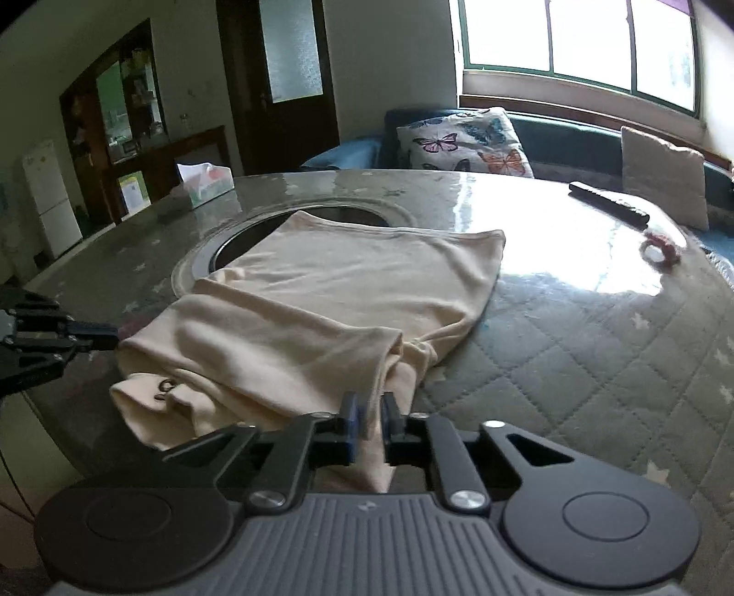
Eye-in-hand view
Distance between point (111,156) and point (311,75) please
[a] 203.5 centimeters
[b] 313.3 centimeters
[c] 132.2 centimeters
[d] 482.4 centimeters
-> b
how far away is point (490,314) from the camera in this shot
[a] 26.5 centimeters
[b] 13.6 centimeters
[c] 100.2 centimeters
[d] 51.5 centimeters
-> a
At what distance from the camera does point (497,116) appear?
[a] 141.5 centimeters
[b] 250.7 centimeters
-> a
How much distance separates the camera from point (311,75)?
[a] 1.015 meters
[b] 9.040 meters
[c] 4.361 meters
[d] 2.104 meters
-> d
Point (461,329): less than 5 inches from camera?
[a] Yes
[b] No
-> b
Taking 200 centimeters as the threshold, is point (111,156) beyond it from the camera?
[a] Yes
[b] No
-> a
